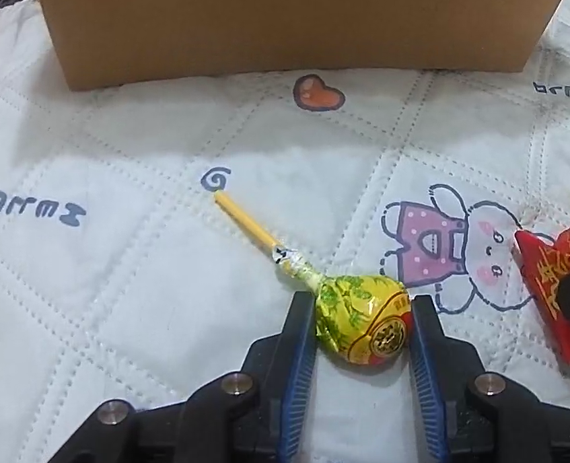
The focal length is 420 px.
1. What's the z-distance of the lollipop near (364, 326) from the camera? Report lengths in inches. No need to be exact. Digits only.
4
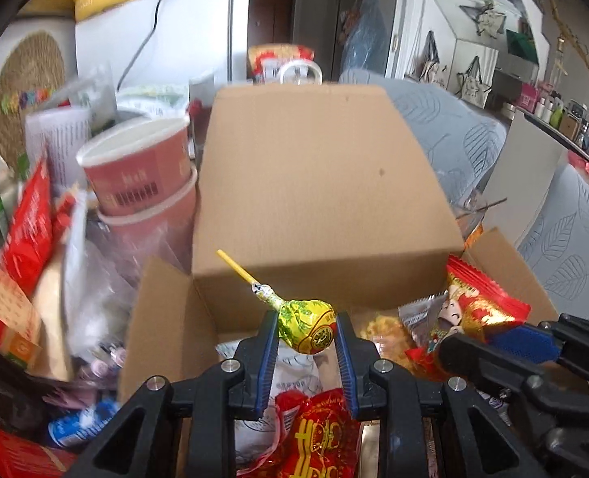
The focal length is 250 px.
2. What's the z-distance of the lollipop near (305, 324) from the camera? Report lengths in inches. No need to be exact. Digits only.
4
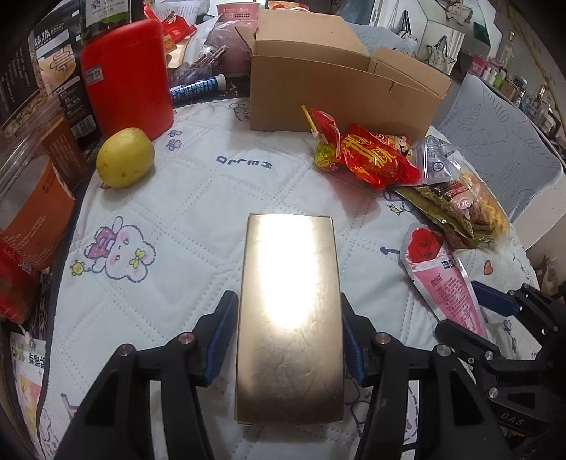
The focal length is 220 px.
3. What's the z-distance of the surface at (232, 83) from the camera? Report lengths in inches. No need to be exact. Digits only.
13
